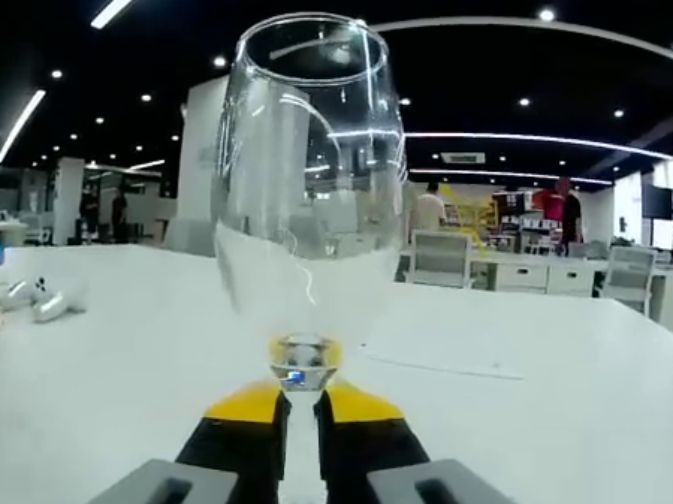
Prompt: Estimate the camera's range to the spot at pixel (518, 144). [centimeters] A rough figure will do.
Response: 483cm

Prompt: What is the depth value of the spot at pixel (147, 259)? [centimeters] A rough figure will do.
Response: 115cm

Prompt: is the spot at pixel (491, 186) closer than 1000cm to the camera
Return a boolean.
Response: True

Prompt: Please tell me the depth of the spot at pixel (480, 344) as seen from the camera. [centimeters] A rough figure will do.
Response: 49cm

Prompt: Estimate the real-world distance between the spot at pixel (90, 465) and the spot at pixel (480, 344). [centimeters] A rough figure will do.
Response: 55cm

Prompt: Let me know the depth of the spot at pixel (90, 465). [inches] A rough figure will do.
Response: 6in

